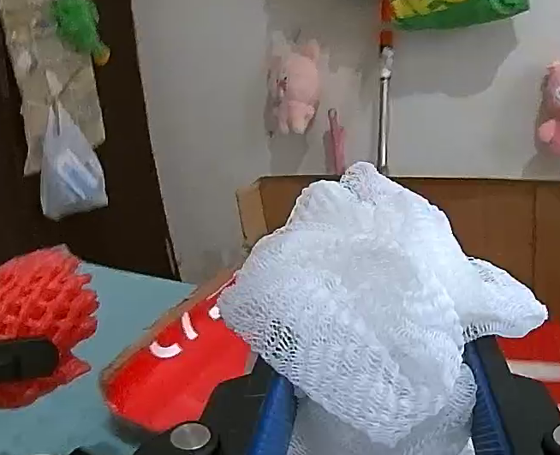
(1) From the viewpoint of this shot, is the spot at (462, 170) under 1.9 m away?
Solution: yes
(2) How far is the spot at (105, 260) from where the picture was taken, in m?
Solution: 1.728 m
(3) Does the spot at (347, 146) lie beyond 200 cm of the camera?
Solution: no
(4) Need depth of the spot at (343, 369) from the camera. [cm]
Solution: 9.6 cm
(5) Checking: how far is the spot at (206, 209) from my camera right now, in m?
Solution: 1.865 m
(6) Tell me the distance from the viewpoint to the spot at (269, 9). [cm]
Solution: 144.6 cm
